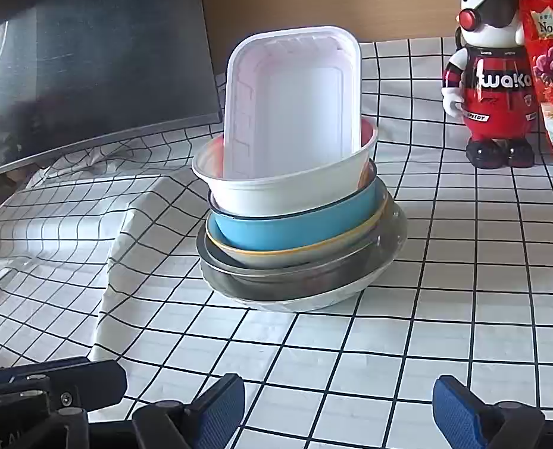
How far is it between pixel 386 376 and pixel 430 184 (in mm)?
316

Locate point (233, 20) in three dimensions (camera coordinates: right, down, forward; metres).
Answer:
(-0.081, -0.346, 0.697)

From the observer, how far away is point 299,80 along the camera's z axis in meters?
0.389

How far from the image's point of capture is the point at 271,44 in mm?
386

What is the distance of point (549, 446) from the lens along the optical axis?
0.221 ft

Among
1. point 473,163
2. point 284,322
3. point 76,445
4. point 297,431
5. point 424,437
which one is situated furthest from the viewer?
point 473,163

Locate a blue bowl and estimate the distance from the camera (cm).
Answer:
(296, 231), 30.6 cm

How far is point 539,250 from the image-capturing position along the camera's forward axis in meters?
0.330

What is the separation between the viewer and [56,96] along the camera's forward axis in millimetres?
764

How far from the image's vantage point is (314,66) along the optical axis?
384 millimetres

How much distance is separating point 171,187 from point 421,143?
34.3 cm

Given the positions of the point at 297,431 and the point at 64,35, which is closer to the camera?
the point at 297,431

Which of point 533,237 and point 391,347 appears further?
point 533,237

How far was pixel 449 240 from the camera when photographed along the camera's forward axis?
1.228 feet

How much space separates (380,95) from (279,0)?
230 mm

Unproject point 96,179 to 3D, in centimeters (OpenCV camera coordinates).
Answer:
(-28.6, -7.7, 66.3)

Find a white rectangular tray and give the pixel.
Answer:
[290, 115]

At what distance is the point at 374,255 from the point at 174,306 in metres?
0.167

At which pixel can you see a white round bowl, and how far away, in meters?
[284,192], 0.299 meters

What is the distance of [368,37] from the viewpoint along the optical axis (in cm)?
61.8

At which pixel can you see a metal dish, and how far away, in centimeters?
(284, 275), 30.4 centimeters
